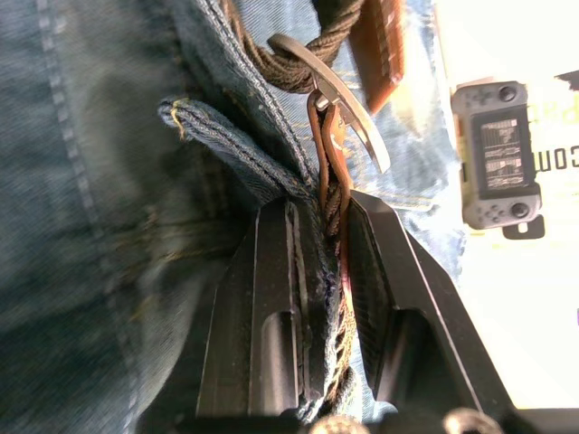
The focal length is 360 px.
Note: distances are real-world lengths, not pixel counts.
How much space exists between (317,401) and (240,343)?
1.37 inches

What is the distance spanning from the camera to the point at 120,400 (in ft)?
0.26

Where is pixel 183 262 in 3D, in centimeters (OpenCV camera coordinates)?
(-2.8, 1.2, 9.5)

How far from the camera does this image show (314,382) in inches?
3.14

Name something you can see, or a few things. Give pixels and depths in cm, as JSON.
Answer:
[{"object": "buckle", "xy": [335, 90], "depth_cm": 8.4}]

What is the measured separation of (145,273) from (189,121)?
0.04m

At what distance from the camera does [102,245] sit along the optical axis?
0.09m

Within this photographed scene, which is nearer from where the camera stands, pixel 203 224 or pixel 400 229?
pixel 400 229

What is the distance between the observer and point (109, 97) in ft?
0.30

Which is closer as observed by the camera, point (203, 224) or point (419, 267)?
point (419, 267)

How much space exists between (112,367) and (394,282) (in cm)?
6.5

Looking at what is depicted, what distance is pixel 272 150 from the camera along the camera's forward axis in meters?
0.09

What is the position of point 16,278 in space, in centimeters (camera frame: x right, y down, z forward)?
(-5.6, 1.3, 7.3)

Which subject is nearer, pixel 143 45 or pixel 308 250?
pixel 308 250

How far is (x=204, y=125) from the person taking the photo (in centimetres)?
8.6

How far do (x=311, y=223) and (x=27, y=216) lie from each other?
0.203 feet

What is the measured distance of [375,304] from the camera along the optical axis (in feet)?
0.22

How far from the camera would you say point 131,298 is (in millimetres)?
86
